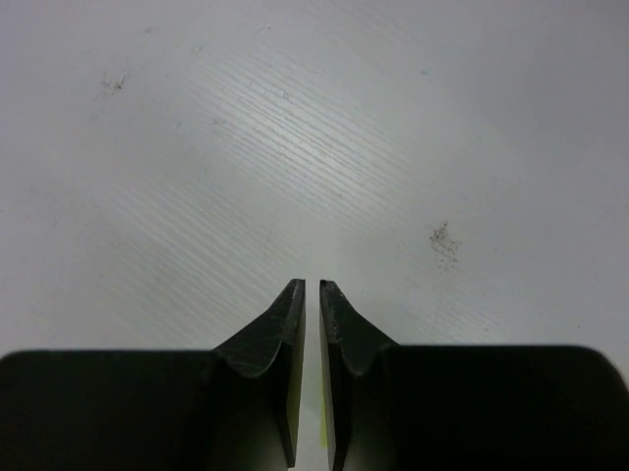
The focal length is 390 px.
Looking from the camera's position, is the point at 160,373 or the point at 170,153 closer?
the point at 160,373

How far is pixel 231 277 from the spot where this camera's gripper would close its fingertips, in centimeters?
6.6

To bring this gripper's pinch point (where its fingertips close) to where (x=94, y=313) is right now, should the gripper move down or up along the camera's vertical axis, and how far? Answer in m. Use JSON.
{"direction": "down", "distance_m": 0.021}

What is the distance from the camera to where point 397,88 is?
7.90 inches

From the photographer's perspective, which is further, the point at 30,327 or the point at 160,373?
the point at 30,327

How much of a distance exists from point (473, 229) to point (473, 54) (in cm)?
9.1

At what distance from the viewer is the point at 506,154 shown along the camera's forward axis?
19.6 cm

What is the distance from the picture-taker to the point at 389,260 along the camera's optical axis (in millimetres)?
196

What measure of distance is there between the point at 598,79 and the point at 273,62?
0.167m

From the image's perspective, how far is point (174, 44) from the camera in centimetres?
20.8

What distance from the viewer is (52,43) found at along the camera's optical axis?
212mm

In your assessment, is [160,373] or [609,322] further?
[609,322]

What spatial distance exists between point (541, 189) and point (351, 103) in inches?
4.17

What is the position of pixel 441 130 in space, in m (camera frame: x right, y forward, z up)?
(0.067, 0.198, 0.054)

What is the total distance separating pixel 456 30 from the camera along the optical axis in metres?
0.201

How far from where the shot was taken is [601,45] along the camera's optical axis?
0.644ft

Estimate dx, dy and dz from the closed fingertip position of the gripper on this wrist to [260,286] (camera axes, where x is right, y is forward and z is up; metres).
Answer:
(-0.026, 0.050, -0.006)

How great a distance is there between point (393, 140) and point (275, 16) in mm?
93

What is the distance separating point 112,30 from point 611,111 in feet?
0.876

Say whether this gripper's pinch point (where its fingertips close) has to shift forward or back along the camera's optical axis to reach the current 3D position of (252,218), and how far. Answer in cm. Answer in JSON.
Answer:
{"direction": "forward", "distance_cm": 5.2}

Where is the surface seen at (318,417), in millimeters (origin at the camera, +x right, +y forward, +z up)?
(4, 194, -93)

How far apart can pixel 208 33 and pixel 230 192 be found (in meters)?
0.088

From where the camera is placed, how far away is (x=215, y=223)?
20.2 centimetres

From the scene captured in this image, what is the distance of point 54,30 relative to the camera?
21.2 cm

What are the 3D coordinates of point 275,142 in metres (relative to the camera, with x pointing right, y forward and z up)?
(-0.019, 0.203, 0.048)
